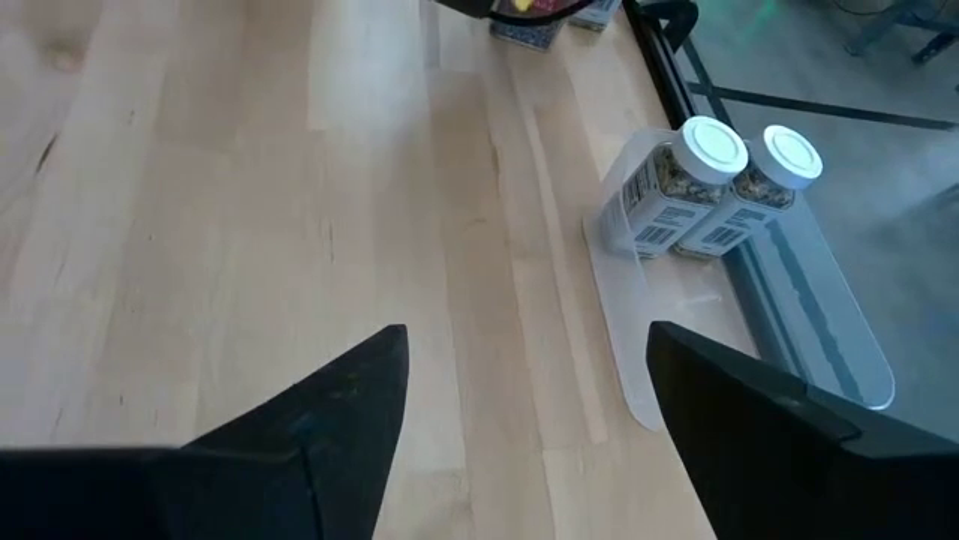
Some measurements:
Query: What's the minimum gripper opening that fits around the lid near (708, 144) (millimeters)?
Result: 42
Query: Camera distance of the white-lidded jar near (784, 167) (millimeters)?
Result: 303
